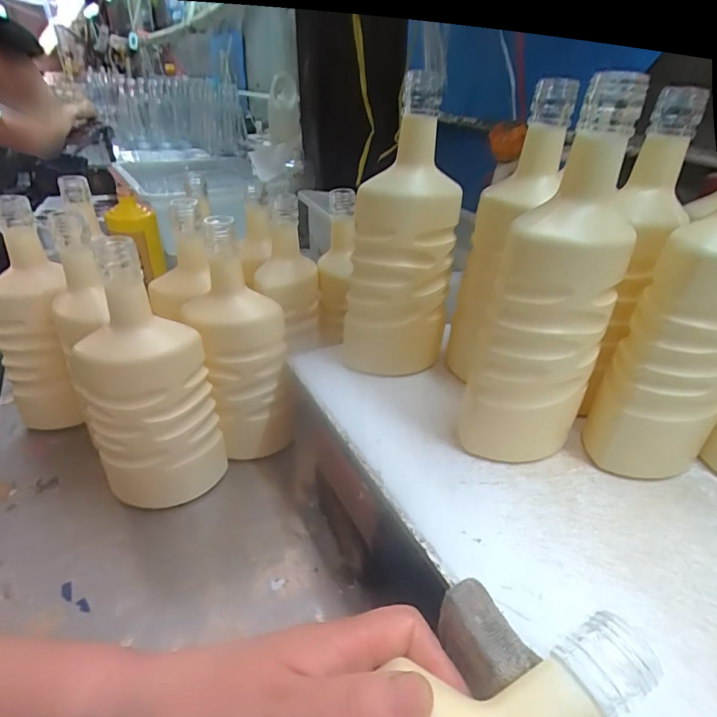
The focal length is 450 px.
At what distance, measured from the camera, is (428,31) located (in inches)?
25.07

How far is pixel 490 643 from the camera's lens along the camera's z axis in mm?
205

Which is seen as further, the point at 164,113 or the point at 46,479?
the point at 164,113

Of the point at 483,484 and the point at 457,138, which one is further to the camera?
the point at 457,138

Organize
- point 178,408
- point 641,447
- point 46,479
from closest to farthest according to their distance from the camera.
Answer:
point 641,447 → point 178,408 → point 46,479

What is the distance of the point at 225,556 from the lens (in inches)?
16.29

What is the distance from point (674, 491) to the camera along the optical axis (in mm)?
335

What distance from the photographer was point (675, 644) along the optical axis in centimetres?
23.6

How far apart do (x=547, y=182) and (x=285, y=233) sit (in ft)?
1.027

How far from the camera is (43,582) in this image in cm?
37.8

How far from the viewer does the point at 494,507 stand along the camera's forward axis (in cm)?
31.3

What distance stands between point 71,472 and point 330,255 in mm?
376

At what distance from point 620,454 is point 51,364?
0.549m

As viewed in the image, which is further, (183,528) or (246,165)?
(246,165)

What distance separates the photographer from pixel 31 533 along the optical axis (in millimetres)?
414

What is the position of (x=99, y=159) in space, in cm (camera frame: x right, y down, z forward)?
(-73.9, -56.8, 128.8)

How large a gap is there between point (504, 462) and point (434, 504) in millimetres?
76

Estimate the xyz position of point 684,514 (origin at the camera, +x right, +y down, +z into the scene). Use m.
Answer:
(0.228, 0.109, 0.316)

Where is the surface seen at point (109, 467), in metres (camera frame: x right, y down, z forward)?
(-0.232, 0.101, 0.421)

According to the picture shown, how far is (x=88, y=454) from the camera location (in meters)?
0.502

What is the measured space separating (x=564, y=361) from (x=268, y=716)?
256 millimetres

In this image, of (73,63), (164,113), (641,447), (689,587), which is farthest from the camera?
(73,63)

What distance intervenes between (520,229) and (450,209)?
0.114 m
